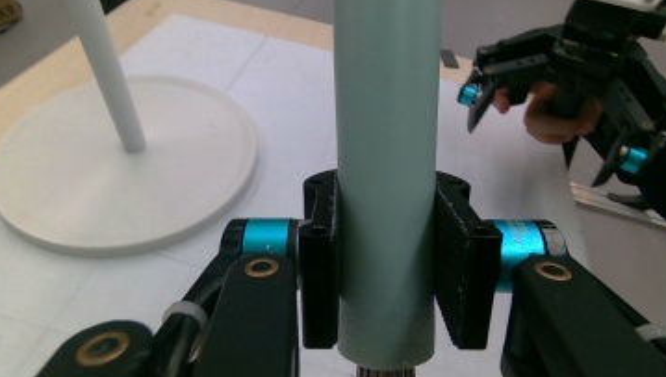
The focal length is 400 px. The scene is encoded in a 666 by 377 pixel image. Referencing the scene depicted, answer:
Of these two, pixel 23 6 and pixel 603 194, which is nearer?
pixel 603 194

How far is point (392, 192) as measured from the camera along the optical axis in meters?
0.08

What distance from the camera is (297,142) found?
1.288ft

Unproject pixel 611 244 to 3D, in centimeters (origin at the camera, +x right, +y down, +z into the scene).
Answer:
(83.4, 16.7, 117.7)

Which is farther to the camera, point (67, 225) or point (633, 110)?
point (67, 225)

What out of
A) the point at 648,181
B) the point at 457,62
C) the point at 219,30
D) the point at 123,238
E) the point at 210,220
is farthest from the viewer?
the point at 457,62

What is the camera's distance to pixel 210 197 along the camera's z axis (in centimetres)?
32.2

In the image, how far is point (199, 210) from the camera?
0.31 meters

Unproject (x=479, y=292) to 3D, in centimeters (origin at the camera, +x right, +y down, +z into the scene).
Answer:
(2.6, 1.8, 7.0)

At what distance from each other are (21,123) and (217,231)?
0.20 m

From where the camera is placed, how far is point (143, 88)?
399 millimetres

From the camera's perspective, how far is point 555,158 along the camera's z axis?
427 mm

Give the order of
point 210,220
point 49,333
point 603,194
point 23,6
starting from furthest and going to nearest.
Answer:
point 23,6 > point 603,194 > point 210,220 > point 49,333

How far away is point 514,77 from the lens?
0.30 meters

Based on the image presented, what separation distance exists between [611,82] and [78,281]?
0.40 meters

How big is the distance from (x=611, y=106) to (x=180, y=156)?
1.109 feet

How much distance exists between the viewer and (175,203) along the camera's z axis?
0.31 metres

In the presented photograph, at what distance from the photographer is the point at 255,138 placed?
0.37 metres

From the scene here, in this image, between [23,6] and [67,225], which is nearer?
[67,225]

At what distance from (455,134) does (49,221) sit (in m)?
0.37

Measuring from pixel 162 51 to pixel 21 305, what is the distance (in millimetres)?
308

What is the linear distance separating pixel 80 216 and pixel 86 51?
0.384 ft

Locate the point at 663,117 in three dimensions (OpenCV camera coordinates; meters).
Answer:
(0.222, -0.047, 0.262)
